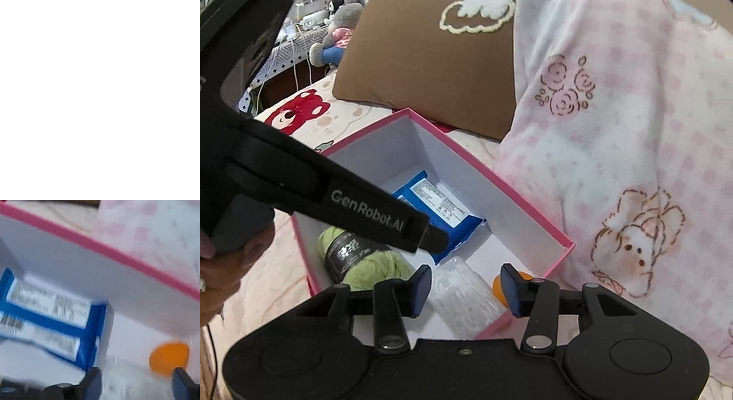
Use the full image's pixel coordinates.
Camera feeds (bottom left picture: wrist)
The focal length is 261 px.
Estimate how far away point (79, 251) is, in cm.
22.5
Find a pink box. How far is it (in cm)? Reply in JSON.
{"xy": [96, 247], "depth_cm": 21.7}
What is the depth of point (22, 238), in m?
0.228
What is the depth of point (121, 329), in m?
0.306
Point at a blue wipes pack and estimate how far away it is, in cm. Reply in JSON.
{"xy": [48, 314], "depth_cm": 25.9}
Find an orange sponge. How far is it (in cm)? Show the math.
Location: (169, 355)
Opposite edges: (148, 359), (188, 359)
Span in the image = 188 - 148 = 40 px
Actual span ≈ 4.6 cm
Depth = focal length * actual span / span in the image = 261 * 4.6 / 40 = 30.0 cm
